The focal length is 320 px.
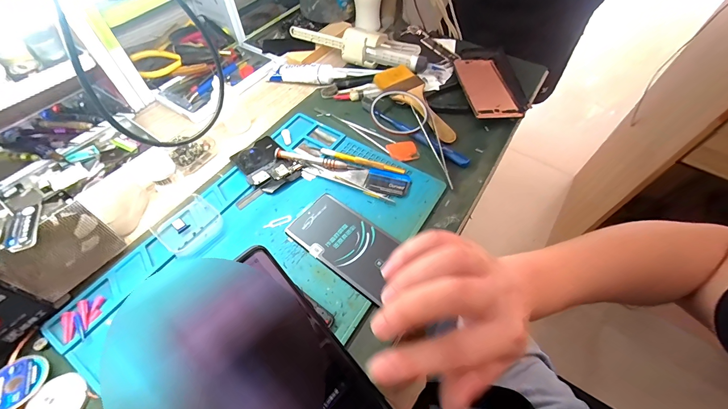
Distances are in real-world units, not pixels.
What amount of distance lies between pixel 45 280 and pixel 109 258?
5.1cm

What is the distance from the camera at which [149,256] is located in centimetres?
34.1

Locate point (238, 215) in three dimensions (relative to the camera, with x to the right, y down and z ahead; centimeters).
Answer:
(-15.0, 1.4, 37.7)

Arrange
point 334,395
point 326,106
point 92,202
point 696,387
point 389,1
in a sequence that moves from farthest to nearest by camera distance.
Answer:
1. point 696,387
2. point 389,1
3. point 326,106
4. point 92,202
5. point 334,395

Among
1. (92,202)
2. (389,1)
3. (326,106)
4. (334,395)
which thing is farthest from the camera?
(389,1)

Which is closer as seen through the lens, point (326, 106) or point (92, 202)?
point (92, 202)

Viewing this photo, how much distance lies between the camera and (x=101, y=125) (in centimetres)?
44.6

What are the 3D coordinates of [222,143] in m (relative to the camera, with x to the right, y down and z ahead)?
(-0.199, -0.086, 0.444)

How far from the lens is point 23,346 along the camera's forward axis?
28.9 cm

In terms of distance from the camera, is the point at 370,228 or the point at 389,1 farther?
the point at 389,1

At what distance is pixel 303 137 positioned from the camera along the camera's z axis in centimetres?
45.0

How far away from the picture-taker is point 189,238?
0.353 m

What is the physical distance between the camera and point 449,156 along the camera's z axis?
1.382ft

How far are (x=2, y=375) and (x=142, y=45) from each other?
494 millimetres

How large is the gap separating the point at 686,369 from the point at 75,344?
1.427 metres

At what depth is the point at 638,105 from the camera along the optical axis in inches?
35.54

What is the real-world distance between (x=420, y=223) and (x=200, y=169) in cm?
29.8

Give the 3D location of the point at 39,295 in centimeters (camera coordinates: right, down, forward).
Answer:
(-30.1, 8.4, 29.3)

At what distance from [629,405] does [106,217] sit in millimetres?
1488

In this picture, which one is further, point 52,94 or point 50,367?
point 52,94

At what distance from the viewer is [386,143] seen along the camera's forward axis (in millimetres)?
442

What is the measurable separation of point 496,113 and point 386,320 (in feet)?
1.276

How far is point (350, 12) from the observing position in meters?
0.609
